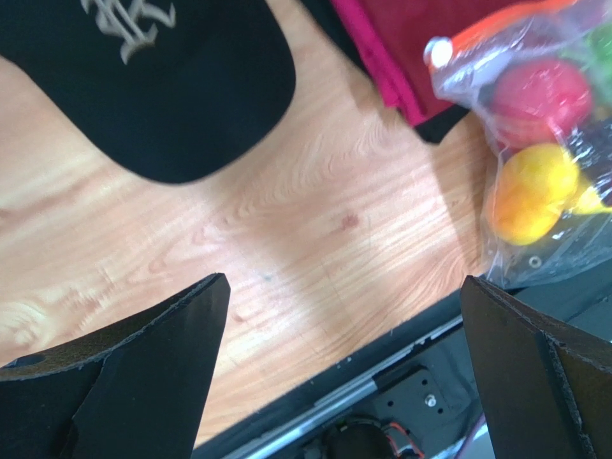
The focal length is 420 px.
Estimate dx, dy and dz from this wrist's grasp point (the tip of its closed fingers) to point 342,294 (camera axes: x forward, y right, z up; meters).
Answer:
(0.235, 0.020, -0.040)

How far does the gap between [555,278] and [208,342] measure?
0.353m

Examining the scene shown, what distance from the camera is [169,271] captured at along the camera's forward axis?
35.9cm

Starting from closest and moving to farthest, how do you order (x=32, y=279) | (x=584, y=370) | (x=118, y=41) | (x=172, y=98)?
1. (x=584, y=370)
2. (x=118, y=41)
3. (x=172, y=98)
4. (x=32, y=279)

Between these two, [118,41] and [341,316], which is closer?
[118,41]

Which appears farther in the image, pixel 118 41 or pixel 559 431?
pixel 118 41

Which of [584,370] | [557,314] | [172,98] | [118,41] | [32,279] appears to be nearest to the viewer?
[584,370]

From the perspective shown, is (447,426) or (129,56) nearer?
(129,56)

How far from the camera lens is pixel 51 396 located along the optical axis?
0.063 m

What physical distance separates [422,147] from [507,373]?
0.291m

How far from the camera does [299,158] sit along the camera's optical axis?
13.93 inches

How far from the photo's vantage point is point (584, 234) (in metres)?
0.322

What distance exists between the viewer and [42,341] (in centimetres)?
35.7

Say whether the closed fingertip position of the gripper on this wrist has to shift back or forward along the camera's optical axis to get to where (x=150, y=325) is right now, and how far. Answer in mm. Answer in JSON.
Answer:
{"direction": "back", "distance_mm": 50}

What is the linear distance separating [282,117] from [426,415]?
32.5 centimetres

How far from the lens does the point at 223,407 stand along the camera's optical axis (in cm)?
38.9

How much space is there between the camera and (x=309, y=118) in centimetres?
34.8

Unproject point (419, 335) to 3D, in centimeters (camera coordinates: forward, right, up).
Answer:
(40.6, 11.5, -10.7)

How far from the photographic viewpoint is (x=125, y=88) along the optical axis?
29.8 cm

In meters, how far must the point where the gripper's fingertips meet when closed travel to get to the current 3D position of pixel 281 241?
0.221

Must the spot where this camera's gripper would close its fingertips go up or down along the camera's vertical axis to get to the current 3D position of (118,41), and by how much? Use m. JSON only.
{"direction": "up", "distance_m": 0.133}

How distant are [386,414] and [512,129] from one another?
292 mm

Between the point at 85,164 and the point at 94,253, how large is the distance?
0.231 ft

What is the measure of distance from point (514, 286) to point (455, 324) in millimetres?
70

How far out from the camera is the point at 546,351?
0.270ft

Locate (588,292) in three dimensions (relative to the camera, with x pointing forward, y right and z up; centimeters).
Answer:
(41.4, 30.4, -6.8)

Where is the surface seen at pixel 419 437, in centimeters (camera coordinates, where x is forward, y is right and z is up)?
(41.8, 11.9, -21.7)
